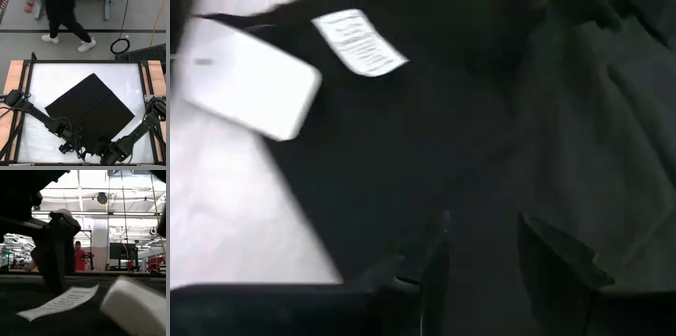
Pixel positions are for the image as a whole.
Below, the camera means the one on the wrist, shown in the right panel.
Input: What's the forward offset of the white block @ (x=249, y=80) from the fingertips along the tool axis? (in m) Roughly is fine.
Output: 0.05m
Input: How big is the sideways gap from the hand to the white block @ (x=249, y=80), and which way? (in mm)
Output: Left by 110mm
